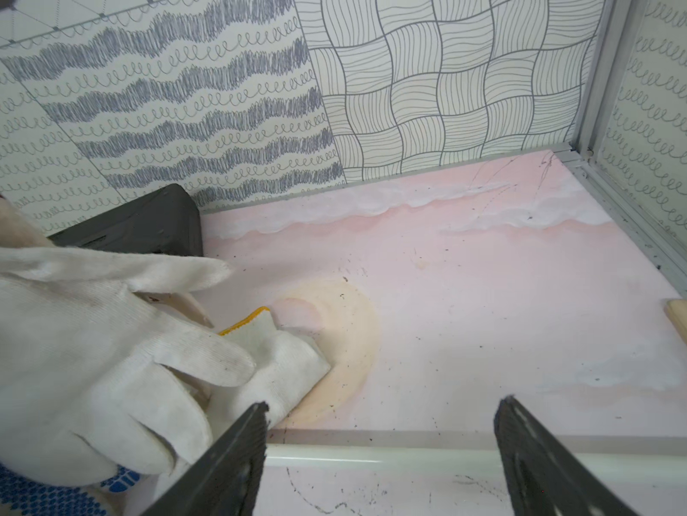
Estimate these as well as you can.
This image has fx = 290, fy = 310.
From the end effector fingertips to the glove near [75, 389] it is 0.204 m.
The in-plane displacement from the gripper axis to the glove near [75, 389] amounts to 0.186 m left and 0.060 m down.
